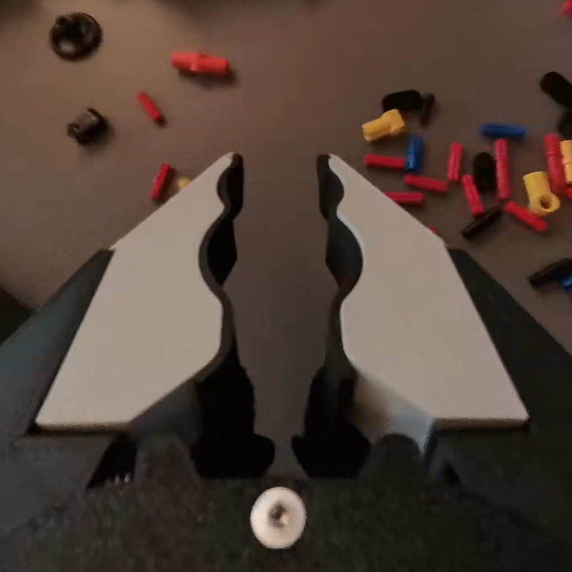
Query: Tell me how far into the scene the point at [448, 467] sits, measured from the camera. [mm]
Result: 66mm.
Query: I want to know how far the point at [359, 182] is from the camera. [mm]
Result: 114mm.
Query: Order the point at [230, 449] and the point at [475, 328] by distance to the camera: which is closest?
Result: The point at [475, 328].
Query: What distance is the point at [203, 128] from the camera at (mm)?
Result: 182mm.
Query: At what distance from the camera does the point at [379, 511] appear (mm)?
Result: 55mm.
